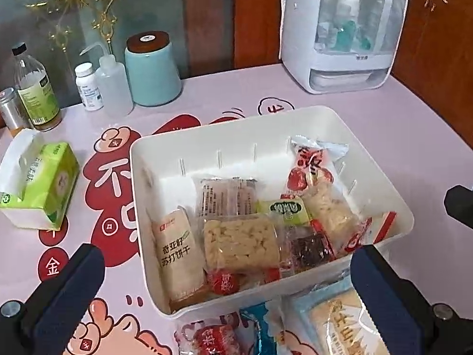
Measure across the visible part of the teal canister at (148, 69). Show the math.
Actual span ≈ 9.8 cm
Endpoints: (127, 75), (175, 62)
Span in the image = √((175 − 127)² + (75 − 62)²) = 50 px
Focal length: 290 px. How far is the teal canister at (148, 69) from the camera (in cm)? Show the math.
Depth = focal length × actual span ÷ span in the image = 290 × 9.8 ÷ 50 = 56.8 cm
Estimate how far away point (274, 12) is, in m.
0.636
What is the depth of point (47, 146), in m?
0.419
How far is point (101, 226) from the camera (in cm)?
40.0
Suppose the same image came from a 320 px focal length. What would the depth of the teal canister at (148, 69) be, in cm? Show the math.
Depth = focal length × actual span ÷ span in the image = 320 × 9.8 ÷ 50 = 62.7 cm
